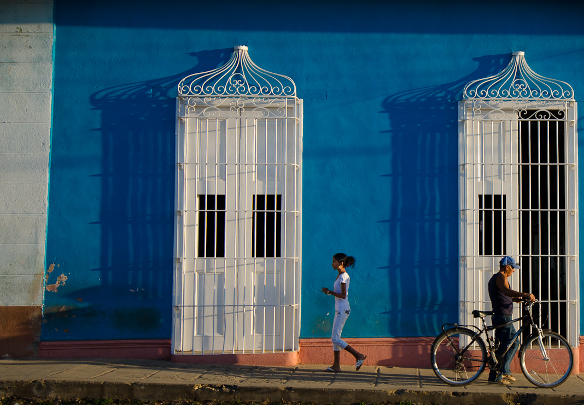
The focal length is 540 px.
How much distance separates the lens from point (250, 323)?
6.08 m

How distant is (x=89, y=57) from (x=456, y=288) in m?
4.92

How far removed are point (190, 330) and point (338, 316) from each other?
1670mm

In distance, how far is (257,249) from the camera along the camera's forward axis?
6.21m

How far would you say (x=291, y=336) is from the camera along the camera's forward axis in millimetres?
6039

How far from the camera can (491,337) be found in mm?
5557

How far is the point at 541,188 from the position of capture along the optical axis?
20.5 feet

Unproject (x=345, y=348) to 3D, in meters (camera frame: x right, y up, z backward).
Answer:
(0.55, -1.50, -5.58)

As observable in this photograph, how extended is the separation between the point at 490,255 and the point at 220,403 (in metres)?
3.34

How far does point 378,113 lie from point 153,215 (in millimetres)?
2795

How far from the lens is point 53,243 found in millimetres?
6155

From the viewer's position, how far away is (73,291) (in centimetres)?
614

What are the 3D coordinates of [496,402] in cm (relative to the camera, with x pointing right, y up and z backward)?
(185, -181, -490)

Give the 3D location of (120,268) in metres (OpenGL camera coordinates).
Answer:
(-1.92, -0.74, -6.14)

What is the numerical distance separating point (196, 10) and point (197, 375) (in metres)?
4.04

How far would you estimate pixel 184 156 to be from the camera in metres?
6.16

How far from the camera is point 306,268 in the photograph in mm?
6114

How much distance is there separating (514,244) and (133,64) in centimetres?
481
